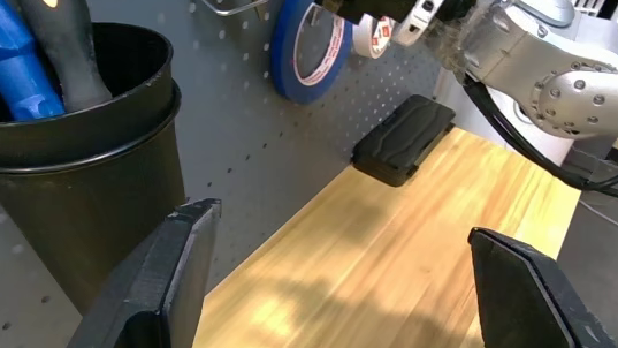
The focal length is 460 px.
Is the black case at pixel x=389, y=153's width bigger than 0.1 m?
no
